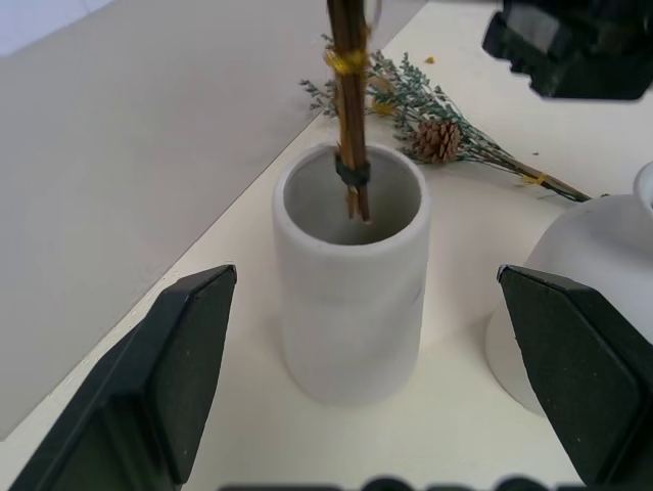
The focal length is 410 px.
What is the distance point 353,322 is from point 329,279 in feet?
0.09

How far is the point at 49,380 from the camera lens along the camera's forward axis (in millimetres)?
252

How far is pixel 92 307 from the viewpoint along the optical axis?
28.1 cm

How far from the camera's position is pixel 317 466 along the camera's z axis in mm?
217

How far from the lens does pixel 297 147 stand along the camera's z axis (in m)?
0.36

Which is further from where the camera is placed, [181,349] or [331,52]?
[331,52]

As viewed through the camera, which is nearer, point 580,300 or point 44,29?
point 580,300

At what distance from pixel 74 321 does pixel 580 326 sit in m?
0.30

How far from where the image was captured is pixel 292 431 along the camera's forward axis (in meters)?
0.23

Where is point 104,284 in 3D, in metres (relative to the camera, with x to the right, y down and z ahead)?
(-0.162, 0.029, 0.291)

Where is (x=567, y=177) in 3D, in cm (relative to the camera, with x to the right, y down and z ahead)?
(19.7, -5.6, 32.3)

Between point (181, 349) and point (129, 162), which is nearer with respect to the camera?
point (181, 349)

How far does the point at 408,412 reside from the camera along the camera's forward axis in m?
0.23

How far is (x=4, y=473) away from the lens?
0.729 ft

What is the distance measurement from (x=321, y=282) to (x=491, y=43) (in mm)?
95

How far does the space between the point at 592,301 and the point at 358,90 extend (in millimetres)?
74

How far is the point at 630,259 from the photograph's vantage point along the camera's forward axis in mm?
145
